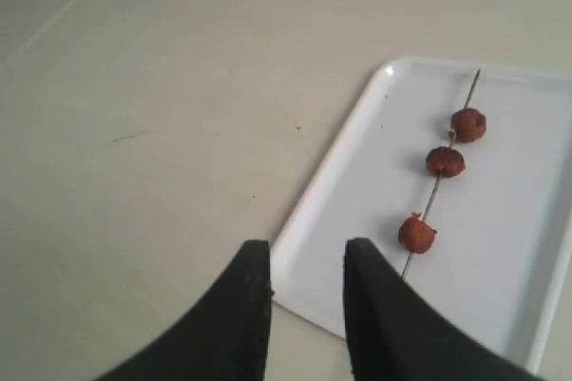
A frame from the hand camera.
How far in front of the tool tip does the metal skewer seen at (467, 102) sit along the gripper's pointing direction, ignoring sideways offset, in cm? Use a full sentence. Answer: The remaining forward travel before the fingers are even with the metal skewer seen at (467, 102) is 28.7 cm.
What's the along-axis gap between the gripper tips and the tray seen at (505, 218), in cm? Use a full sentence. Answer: Moving straight along its axis, the tool tip reaches the level of the tray seen at (505, 218) after 19.2 cm.
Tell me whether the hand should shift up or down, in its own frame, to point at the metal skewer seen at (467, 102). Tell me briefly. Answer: Shift down.
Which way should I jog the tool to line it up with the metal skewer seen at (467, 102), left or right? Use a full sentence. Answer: Relative to the gripper, the metal skewer seen at (467, 102) is on the right.
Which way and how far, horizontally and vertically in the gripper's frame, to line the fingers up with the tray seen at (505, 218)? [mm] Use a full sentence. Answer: It's 145 mm right and 93 mm down in the gripper's frame.
